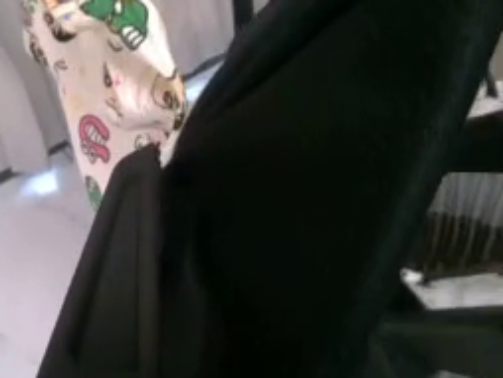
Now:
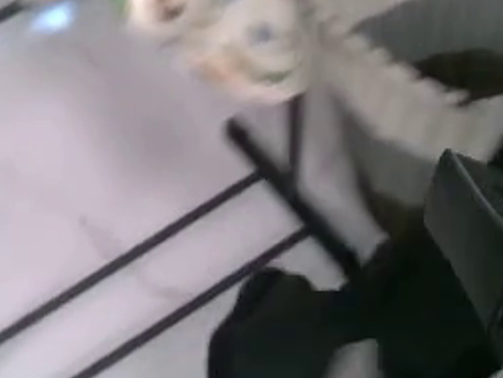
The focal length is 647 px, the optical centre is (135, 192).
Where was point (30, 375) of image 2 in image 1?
out of view
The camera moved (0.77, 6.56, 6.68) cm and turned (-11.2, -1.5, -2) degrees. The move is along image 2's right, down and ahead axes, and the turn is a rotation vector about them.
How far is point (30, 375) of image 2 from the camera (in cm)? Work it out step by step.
Same point in image 1: out of view, so can't triangulate
Estimated depth ≈ 110.2 cm
